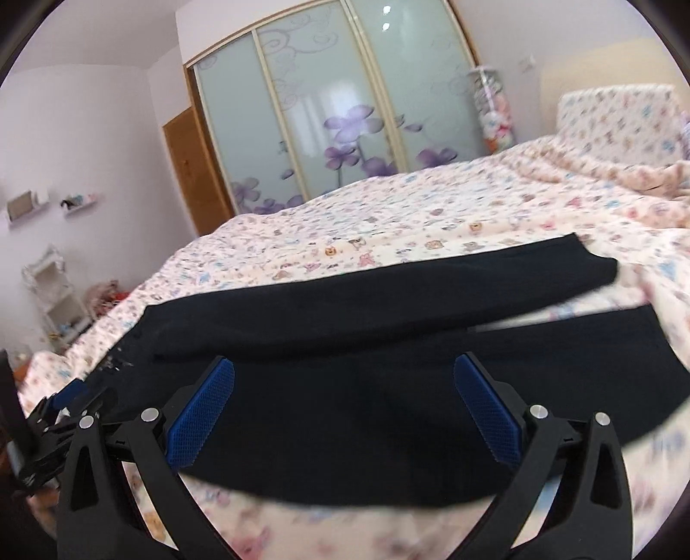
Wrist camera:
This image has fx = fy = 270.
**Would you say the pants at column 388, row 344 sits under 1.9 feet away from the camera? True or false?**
True

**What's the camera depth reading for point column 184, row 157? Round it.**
About 9 feet

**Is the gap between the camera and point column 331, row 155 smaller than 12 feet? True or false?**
True

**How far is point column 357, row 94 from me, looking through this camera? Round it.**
About 6 feet

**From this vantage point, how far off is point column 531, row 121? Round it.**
About 4 feet

